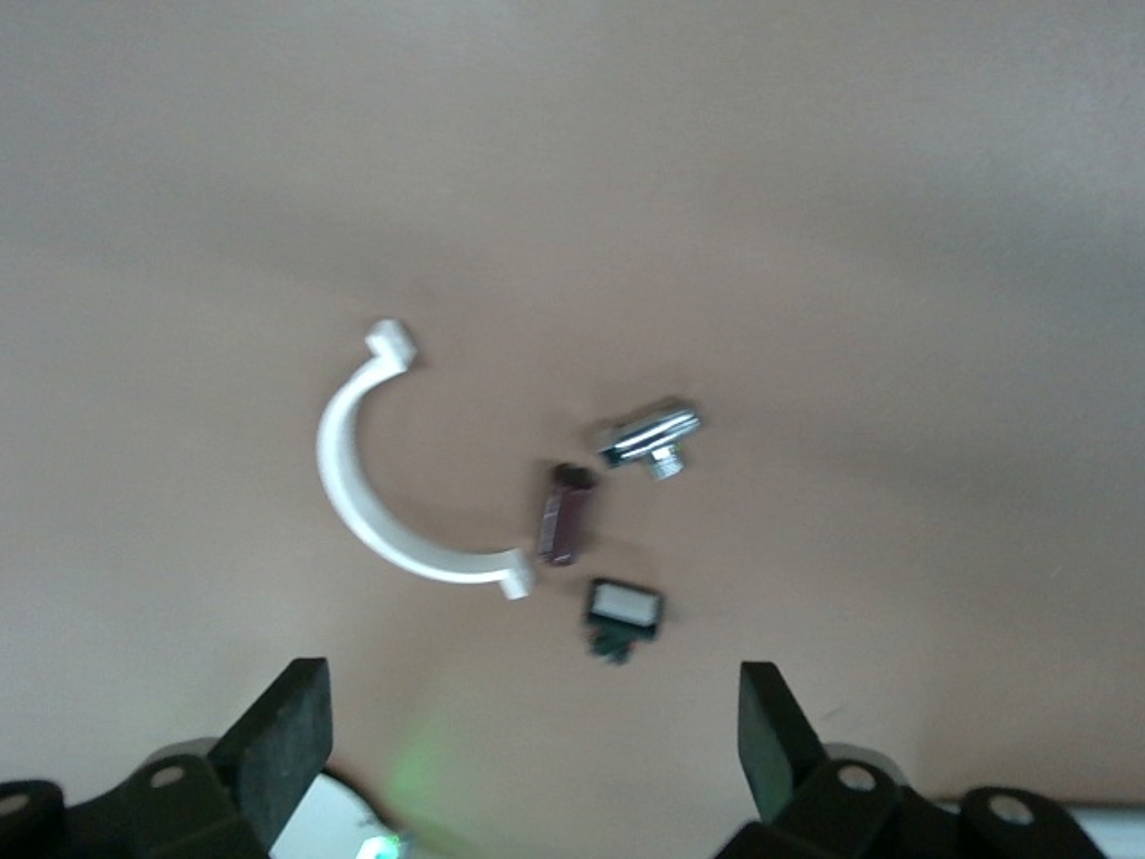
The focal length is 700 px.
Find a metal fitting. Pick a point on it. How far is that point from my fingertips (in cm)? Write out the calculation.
Where the fingertips would meet: pixel (534, 699), depth ≈ 16.4 cm
Metal fitting: pixel (650, 437), depth ≈ 40.1 cm
Forward = object depth − fingertip depth = 40.1 − 16.4 = 23.7 cm
Right of the fingertips ≈ 5.2 cm
Down from the fingertips ≈ -6.2 cm
Distance = √(forward² + right² + down²) = √(23.7² + 5.2² + (-6.2)²) = 25.0 cm
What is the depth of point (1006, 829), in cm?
9.2
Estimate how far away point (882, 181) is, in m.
0.338
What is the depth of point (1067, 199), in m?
0.329
